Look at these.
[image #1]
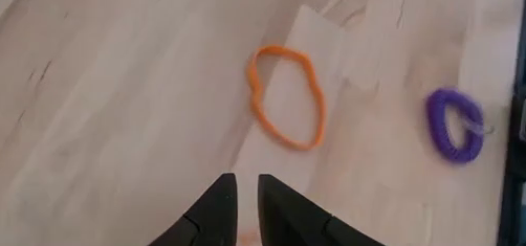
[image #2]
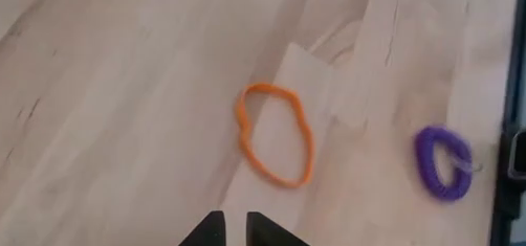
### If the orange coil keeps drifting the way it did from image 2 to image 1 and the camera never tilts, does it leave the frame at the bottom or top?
top

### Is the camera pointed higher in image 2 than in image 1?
yes

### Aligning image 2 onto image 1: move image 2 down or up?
up

